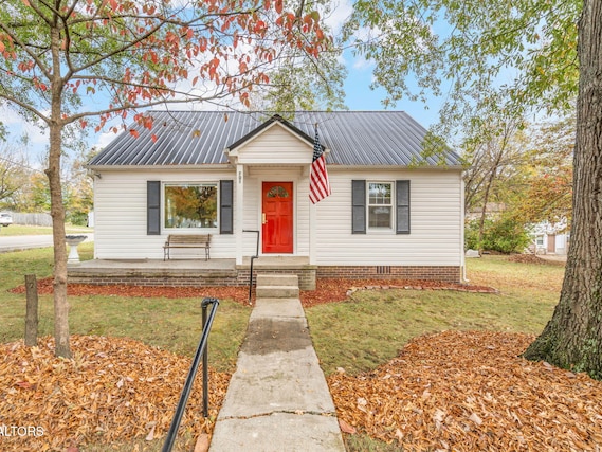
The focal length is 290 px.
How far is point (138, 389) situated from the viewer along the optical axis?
245 centimetres

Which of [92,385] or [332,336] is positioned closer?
[92,385]

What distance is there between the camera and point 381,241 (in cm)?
832

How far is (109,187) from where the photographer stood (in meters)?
7.95

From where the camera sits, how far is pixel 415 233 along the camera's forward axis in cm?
841

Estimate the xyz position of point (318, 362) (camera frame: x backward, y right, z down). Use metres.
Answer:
(-3.33, 0.20, 1.54)

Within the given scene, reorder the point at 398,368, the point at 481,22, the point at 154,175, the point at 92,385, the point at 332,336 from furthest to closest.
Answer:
the point at 154,175 > the point at 481,22 > the point at 332,336 > the point at 398,368 > the point at 92,385

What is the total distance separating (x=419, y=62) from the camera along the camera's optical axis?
5.53m

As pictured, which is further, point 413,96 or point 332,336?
point 413,96

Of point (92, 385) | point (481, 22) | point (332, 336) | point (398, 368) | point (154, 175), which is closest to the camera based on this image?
point (92, 385)

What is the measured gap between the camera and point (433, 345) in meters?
3.86

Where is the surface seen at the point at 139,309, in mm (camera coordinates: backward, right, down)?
(-5128, -2914, 1501)

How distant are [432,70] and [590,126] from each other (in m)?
3.54

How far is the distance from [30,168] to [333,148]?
4057 cm

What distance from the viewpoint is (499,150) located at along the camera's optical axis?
16700mm

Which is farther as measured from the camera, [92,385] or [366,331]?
[366,331]

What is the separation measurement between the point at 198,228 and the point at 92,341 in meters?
5.28

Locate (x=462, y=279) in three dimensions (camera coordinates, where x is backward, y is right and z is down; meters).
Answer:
(-8.50, 4.53, 1.52)

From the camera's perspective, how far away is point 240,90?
3.43 meters

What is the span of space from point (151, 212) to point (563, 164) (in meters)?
16.9

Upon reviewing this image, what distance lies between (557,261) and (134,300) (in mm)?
17013

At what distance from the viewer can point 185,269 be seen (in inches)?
270

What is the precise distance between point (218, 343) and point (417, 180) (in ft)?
22.6
